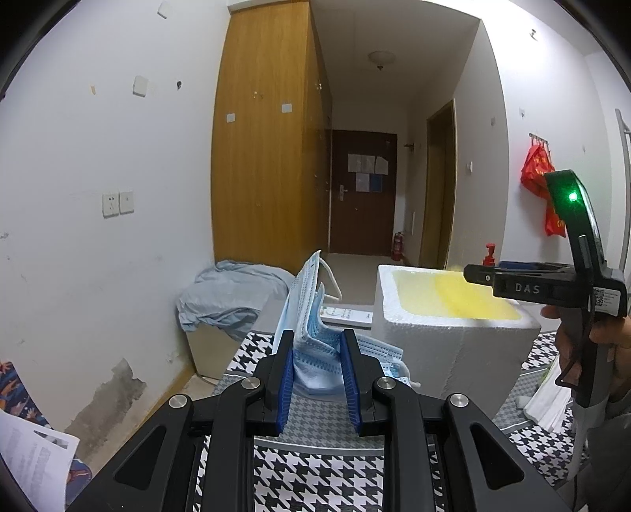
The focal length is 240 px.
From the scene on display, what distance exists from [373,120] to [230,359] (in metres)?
3.820

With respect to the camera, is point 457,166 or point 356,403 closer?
point 356,403

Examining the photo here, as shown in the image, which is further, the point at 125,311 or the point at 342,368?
the point at 125,311

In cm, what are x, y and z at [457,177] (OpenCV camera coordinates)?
(123.7, -85.3, 176.5)

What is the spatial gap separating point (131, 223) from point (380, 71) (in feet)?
9.529

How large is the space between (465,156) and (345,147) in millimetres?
2284

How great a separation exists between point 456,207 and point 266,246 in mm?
1633

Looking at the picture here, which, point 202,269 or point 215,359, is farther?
point 202,269

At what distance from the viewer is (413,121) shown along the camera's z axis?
2.799m

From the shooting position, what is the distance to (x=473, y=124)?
4.368 feet

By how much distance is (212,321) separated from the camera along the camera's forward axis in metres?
1.049

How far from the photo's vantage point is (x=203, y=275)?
1358mm

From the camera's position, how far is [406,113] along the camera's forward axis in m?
3.098

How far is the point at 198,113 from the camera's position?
105.5 centimetres

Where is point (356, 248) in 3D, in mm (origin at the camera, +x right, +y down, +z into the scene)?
(642, -426, 3945)

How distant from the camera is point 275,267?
1458 millimetres

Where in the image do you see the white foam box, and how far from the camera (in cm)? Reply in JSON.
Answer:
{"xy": [441, 342], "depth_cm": 18.6}

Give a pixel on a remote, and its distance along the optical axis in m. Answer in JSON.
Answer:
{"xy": [347, 315], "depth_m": 0.504}

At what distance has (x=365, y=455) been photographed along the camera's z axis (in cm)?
21.3
